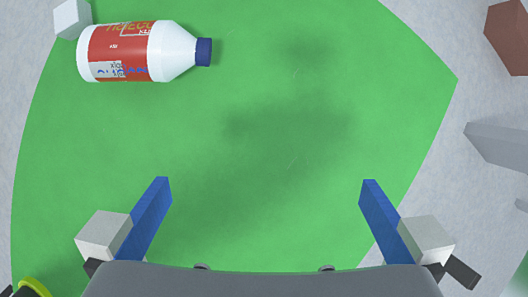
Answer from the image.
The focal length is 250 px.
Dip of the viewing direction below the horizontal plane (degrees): 78
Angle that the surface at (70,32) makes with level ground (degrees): 90
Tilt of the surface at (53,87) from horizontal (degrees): 0
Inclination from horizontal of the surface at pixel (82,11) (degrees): 90
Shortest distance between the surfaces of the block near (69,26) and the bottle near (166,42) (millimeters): 25
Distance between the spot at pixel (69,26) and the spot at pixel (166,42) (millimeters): 143
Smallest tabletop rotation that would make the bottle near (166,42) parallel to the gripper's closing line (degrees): 4
